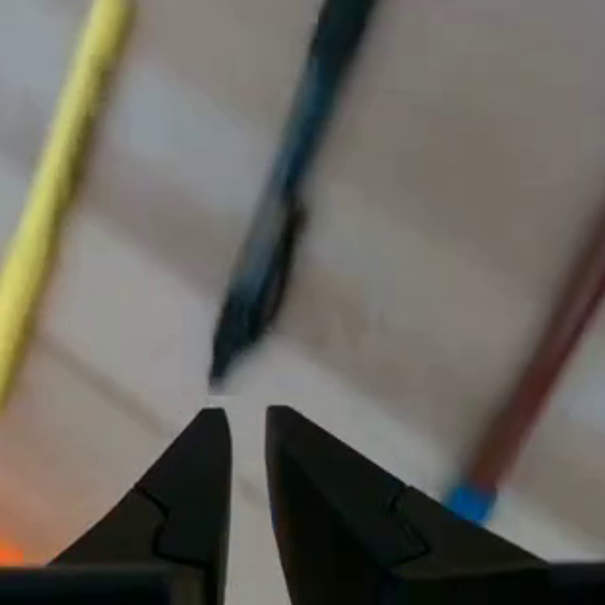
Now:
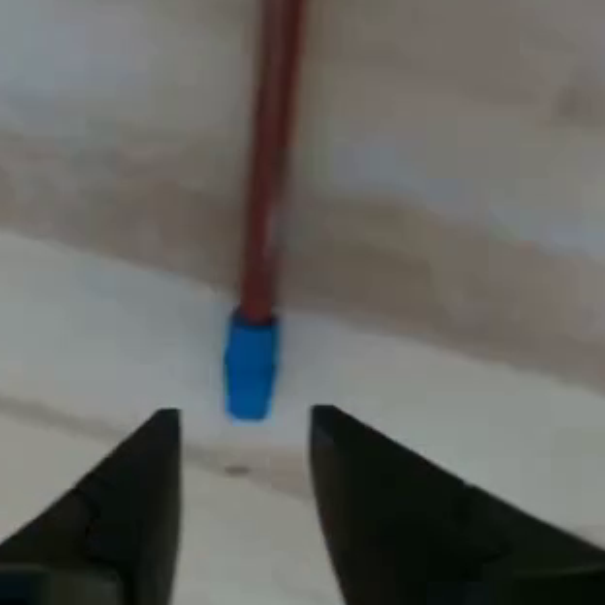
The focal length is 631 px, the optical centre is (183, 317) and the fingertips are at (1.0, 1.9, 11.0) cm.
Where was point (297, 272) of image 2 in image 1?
[523, 468]
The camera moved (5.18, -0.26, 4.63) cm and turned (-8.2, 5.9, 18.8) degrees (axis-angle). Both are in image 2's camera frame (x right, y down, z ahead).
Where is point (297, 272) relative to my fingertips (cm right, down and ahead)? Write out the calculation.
In image 1: (523, 468)
Lens distortion: small
Corrected for the turn = (523, 468) rotated by (8.2, -5.9, -18.8) degrees = (455, 272)
Shift in x = 455 - 297 = 158 px
Pixels from centre = 455 - 183 = 272 px
Depth = (focal length * move right - pixels from centre * move ahead) / shift = (631 * 5.18 - 272 * 4.63) / 158 = (3268.58 - 1259.36) / 158 = 2009.22 / 158 = 12.7 cm
Right of the camera = (x - centre x) * depth / focal length = (297 - 183) * 12.7 / 631 = 2.3 cm
Down from the camera = (y - centre y) * depth / focal length = (272 - 317) * 12.7 / 631 = -0.9 cm
From the fingertips = (right, down, depth) - fingertips = (2.3, -0.9, 12.7) - (1.0, 1.9, 11.0) = (1.3, -2.8, 1.7) cm
If I closed now, would that point be between the fingertips? no
